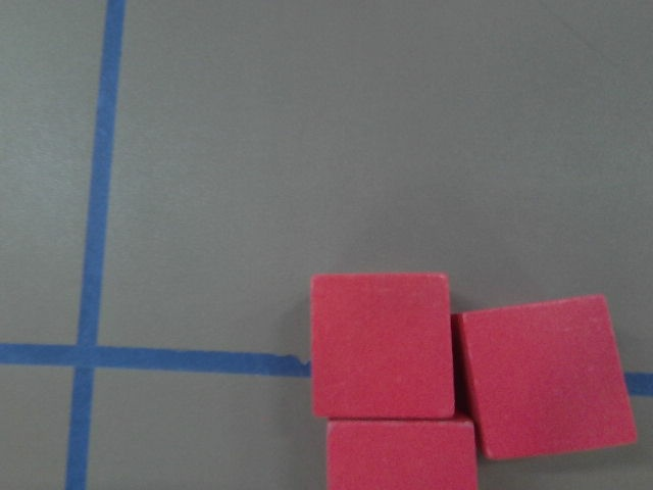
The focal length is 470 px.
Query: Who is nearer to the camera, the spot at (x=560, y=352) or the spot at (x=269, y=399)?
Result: Out of the spot at (x=560, y=352) and the spot at (x=269, y=399), closest to the camera is the spot at (x=560, y=352).
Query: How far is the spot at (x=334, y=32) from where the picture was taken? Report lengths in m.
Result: Seen from the camera, the spot at (x=334, y=32) lies at a depth of 0.239 metres.
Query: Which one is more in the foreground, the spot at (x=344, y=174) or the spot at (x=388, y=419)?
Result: Between the spot at (x=344, y=174) and the spot at (x=388, y=419), the one more in the foreground is the spot at (x=388, y=419).
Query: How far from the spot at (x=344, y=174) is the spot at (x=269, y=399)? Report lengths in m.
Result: distance from the spot at (x=269, y=399) to the spot at (x=344, y=174) is roughly 0.112 metres
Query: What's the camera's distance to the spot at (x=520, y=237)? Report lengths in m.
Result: From the viewpoint of this photo, the spot at (x=520, y=237) is 0.220 metres away.
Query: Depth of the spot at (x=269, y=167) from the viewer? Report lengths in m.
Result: The spot at (x=269, y=167) sits 0.232 metres from the camera.
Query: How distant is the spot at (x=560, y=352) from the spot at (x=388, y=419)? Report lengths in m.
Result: Taking depth into account, the spot at (x=388, y=419) and the spot at (x=560, y=352) are 0.065 metres apart.
